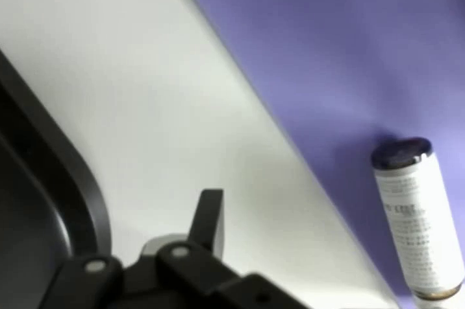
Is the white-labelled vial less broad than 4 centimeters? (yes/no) Yes.
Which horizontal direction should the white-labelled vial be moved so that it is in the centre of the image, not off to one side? Left.
